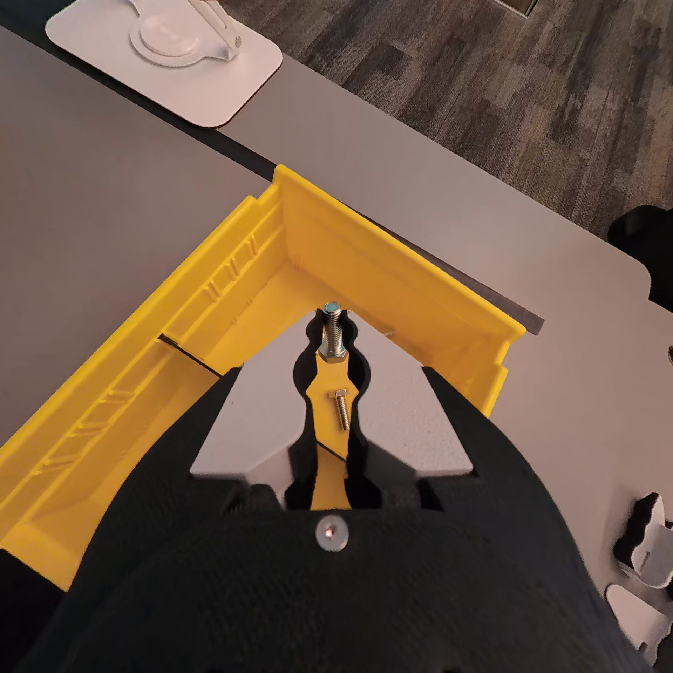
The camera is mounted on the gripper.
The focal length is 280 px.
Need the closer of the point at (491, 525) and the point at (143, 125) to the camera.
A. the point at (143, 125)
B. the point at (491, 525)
B

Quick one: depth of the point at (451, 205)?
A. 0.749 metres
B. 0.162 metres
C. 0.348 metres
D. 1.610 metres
C

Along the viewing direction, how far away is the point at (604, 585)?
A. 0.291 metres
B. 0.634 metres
A

